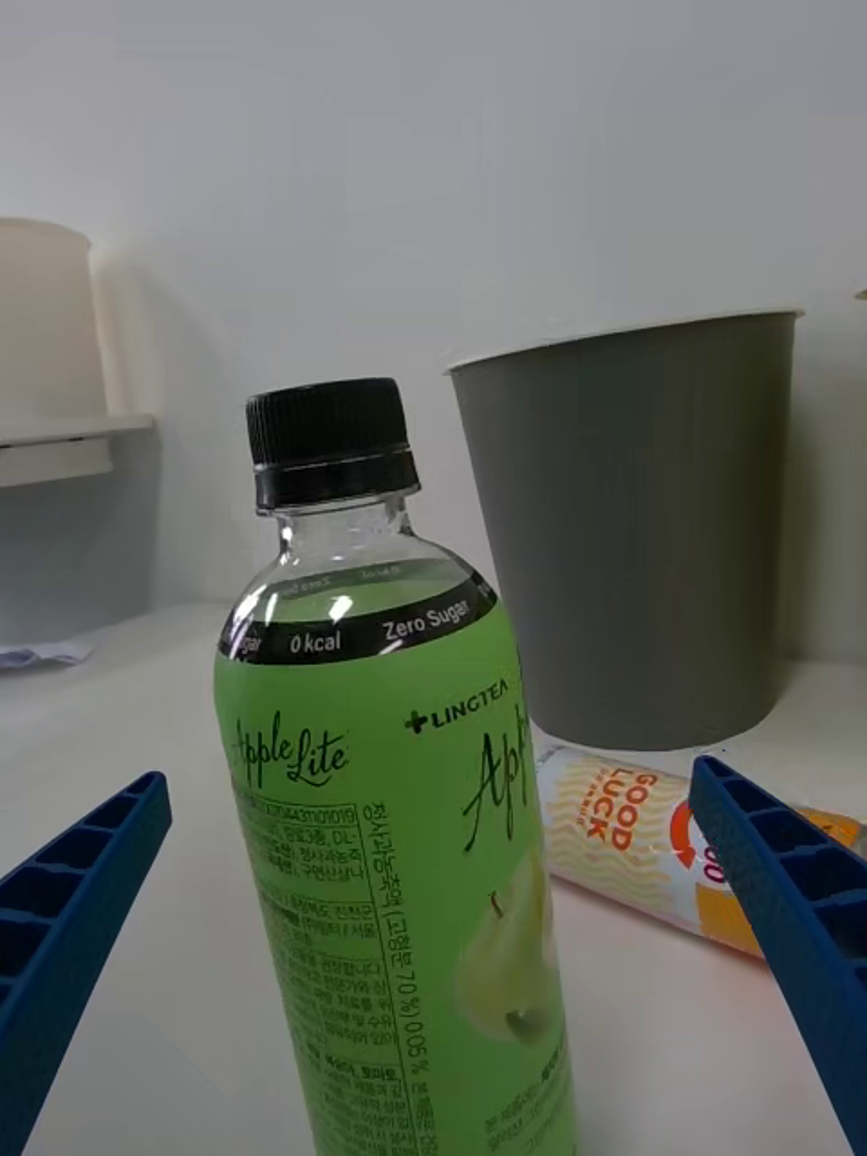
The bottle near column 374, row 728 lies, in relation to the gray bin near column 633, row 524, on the left side of it in the image.
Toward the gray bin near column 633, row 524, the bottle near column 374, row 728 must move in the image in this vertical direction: up.
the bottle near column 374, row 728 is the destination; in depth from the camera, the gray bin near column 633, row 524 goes closer
